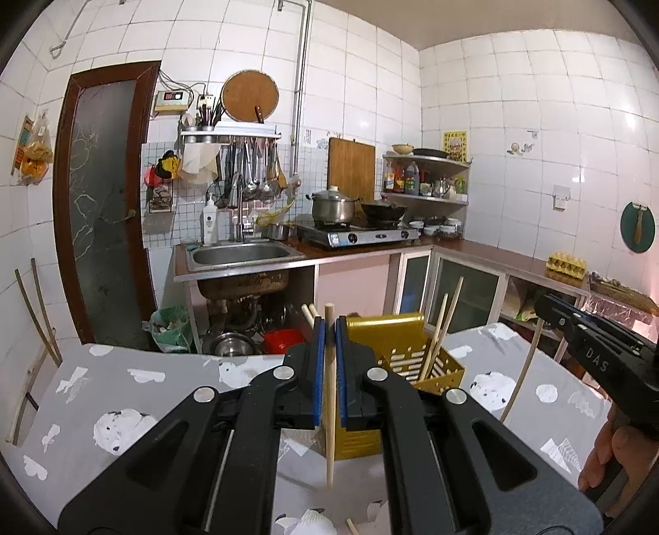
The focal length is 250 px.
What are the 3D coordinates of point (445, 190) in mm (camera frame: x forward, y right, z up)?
(1834, 929, 574)

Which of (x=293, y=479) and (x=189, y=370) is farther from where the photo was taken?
(x=189, y=370)

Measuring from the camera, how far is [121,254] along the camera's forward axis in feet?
3.634

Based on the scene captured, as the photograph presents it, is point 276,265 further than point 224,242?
No

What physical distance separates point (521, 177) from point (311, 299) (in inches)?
69.93

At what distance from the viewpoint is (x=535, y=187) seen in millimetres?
1369

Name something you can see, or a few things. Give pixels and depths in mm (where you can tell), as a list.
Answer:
- sink counter [243,255]: 1183 mm
- yellow slotted utensil basket [405,358]: 310 mm
- grey cloth [123,395]

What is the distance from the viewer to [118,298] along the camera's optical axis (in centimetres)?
113.9

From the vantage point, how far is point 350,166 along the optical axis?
5.847 feet

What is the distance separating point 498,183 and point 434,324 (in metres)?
1.236

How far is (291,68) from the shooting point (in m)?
1.348

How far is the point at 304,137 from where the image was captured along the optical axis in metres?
1.549

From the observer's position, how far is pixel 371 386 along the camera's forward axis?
0.071 m

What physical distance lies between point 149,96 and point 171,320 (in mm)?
1307

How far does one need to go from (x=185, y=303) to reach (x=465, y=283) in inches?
69.79

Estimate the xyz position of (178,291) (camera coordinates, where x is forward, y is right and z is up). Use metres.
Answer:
(1.349, -0.917, -0.180)

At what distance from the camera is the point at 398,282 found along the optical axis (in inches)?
60.11

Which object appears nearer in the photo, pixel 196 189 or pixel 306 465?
pixel 306 465
